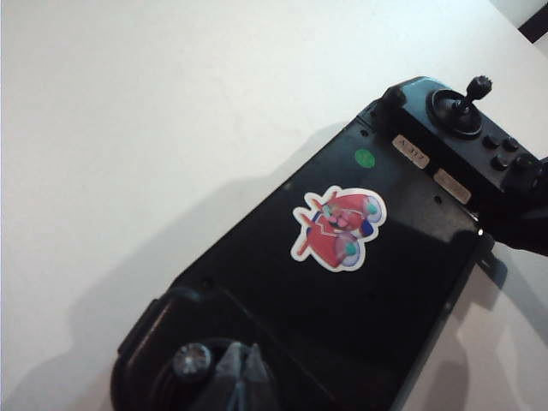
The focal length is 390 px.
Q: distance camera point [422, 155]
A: Around 188 millimeters
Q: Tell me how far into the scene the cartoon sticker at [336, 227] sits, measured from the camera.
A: Around 154 millimeters
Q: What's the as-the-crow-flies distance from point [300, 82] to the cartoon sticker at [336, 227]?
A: Around 102 millimeters
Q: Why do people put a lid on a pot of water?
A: A lid traps heat, so the water boils sooner.
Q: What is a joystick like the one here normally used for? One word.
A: Controlling
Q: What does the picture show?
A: It shows a black device with a joystick and a red cartoon sticker, lying on a pale surface.
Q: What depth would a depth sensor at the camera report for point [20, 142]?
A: Around 147 millimeters
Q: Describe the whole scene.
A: A black device with a joystick at one end lies diagonally on a plain, pale surface. A colorful cartoon sticker, a small green dot and two small labels are stuck on it. Dark parts, probably of the gripper, show at the bottom and right edges.
